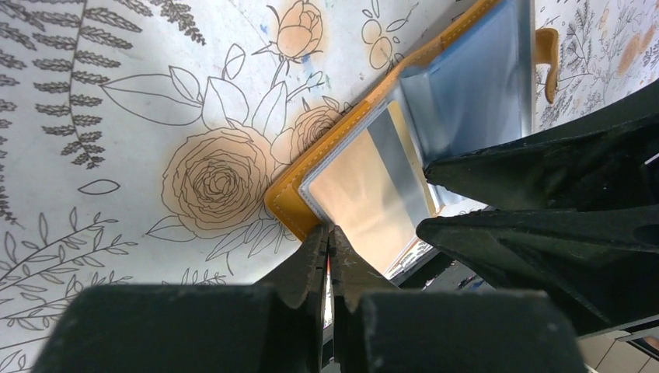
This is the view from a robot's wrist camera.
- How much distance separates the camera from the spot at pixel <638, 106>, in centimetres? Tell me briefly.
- The spot at pixel <638, 106> sits 13.3 cm from the camera.
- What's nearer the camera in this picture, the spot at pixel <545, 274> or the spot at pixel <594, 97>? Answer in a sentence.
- The spot at pixel <545, 274> and the spot at pixel <594, 97> differ in depth, and the closer of them is the spot at pixel <545, 274>.
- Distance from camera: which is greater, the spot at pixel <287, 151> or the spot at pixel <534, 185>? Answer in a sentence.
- Checking the spot at pixel <287, 151> against the spot at pixel <534, 185>, the farther from the camera turns out to be the spot at pixel <534, 185>.
